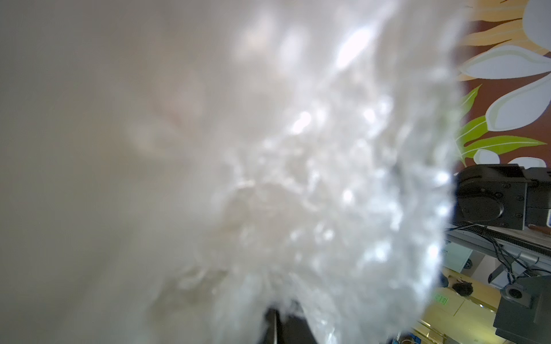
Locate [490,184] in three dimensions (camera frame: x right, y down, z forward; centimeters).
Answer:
(29.3, 1.9, 26.1)

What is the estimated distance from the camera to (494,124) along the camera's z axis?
0.43m

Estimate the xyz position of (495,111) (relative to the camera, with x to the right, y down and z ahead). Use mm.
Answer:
(477, -117, 414)

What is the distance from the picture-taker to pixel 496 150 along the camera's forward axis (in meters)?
0.46

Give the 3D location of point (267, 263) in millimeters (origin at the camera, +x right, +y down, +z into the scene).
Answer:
(-3, 45, 98)

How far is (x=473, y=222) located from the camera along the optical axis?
29.0cm

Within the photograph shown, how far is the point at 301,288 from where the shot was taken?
3.35 inches

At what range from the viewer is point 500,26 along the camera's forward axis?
1.159 feet

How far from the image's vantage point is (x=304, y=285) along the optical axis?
8.9cm

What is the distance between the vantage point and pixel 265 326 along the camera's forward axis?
6.3 cm

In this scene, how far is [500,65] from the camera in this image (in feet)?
1.24

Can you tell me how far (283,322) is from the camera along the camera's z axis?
6.4 centimetres
